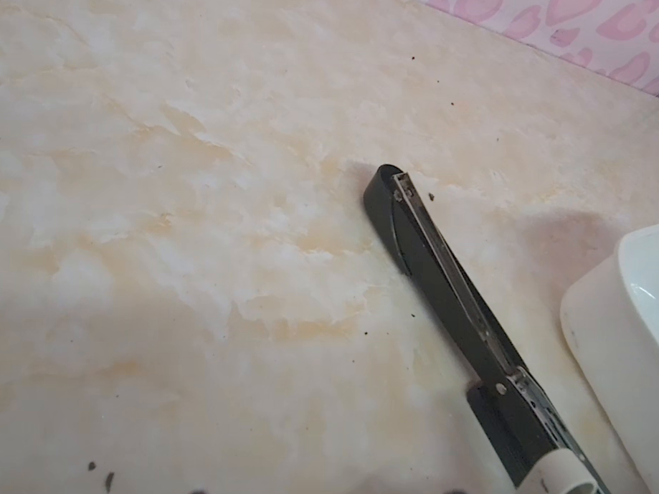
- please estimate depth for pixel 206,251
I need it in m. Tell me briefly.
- The camera is separated from pixel 206,251 by 0.255 metres.
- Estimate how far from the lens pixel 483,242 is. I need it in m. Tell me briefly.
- The camera sees pixel 483,242 at a depth of 0.364 metres.
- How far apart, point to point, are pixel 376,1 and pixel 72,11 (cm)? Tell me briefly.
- The distance from pixel 376,1 to pixel 72,11 is 28.4 centimetres.
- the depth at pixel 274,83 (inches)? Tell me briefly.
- Along the camera's viewing axis, pixel 274,83 is 13.5 inches out.
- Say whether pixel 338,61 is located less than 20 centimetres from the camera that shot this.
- No
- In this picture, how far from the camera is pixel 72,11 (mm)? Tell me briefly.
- The camera sees pixel 72,11 at a depth of 292 millimetres.
